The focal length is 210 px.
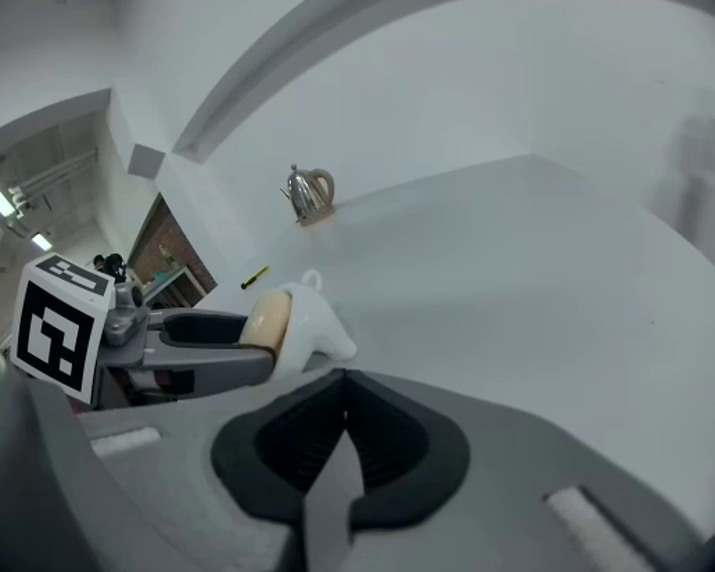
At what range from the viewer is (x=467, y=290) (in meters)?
0.210

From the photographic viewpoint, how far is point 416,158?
2.248 ft

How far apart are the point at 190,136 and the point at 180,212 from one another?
0.525 m

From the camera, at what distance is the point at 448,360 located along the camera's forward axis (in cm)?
15.9

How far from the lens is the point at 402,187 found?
69.5 centimetres

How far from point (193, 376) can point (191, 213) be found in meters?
1.425

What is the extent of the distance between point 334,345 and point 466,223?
287mm

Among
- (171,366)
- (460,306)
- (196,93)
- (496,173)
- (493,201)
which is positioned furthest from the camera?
(196,93)

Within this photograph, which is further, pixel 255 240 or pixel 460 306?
pixel 255 240

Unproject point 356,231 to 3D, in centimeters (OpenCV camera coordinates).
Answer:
(-0.1, -12.7, 48.2)

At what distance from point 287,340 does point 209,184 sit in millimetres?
1431

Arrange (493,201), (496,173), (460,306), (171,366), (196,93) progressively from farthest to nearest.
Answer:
1. (196,93)
2. (496,173)
3. (493,201)
4. (460,306)
5. (171,366)

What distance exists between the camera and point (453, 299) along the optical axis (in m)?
0.208

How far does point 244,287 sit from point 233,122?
947 mm

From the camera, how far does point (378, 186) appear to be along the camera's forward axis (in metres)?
0.801

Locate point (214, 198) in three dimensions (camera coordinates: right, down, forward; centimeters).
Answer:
(-91.1, -54.6, 109.5)

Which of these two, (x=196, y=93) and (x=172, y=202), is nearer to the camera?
(x=196, y=93)

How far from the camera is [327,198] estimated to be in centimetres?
75.6

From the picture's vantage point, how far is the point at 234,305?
1.340 ft

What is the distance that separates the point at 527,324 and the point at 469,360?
6.0cm

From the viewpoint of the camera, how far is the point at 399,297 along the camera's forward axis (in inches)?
9.59

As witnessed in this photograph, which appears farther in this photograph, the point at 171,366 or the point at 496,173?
the point at 496,173

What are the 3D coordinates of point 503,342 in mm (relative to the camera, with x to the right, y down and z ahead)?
(117, 47, 149)
